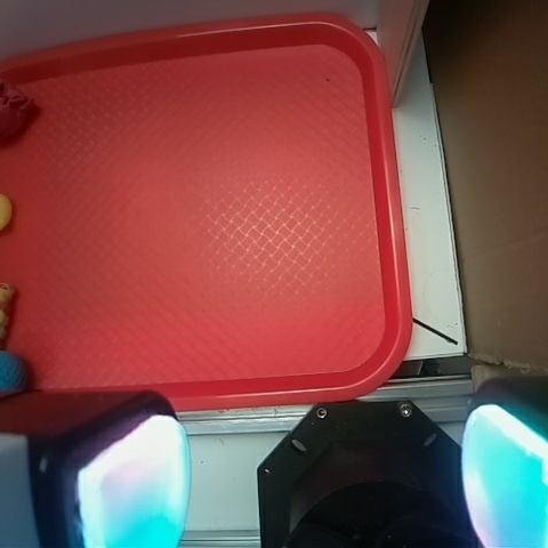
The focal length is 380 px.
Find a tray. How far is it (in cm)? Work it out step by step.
Pixel: (216, 204)
Opposite edges: (168, 29), (192, 410)
Size in the image = √((192 − 168)² + (410 − 29)²) = 382 px
True size ≈ 31.3 cm
Distance from the camera = focal length × true size ÷ size in the image = 380 × 31.3 ÷ 382 = 31.1 cm
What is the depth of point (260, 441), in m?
0.285
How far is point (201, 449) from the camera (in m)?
0.286
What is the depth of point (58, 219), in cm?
30.4
